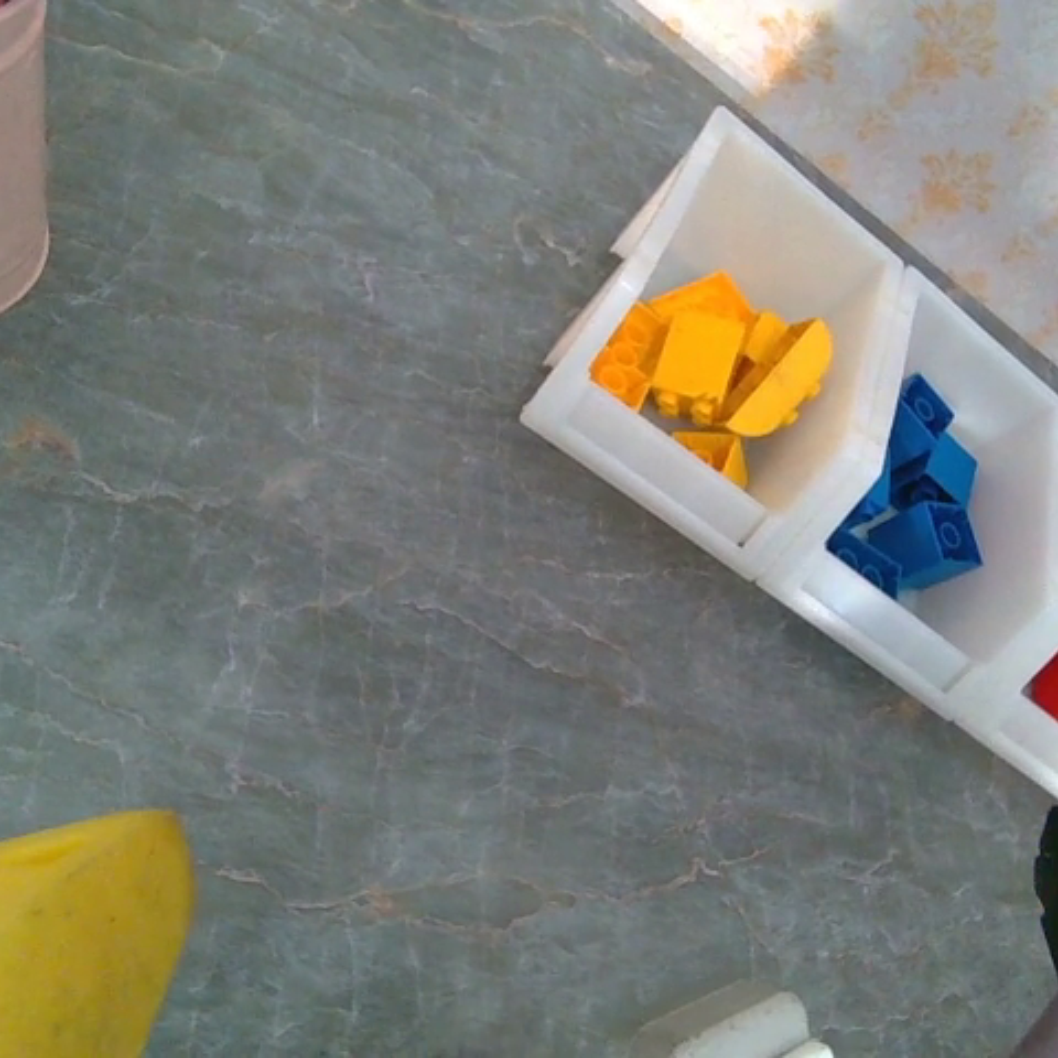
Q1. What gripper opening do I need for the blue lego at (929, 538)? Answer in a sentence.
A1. The estimated width of the blue lego at (929, 538) is 43 millimetres.

